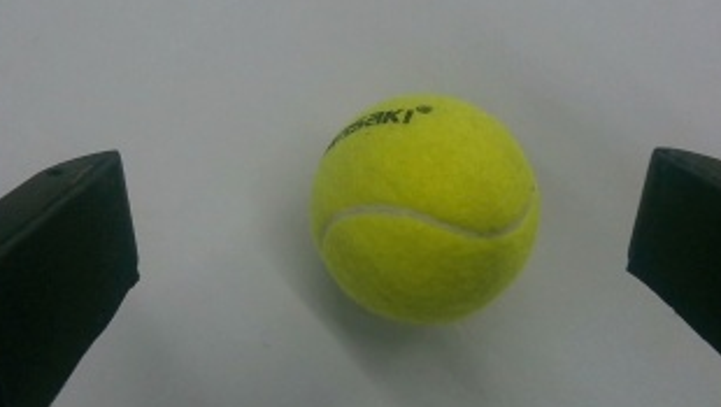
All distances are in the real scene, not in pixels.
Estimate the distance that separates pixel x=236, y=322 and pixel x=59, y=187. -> About 10.7 cm.
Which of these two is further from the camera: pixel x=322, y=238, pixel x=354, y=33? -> Pixel x=354, y=33.
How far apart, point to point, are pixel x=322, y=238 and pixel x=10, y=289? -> About 8.7 cm.
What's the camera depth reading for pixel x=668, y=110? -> About 21.3 cm.
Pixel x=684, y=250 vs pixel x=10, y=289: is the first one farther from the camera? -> Yes.
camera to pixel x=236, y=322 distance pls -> About 17.0 cm.
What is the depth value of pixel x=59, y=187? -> About 7.2 cm.
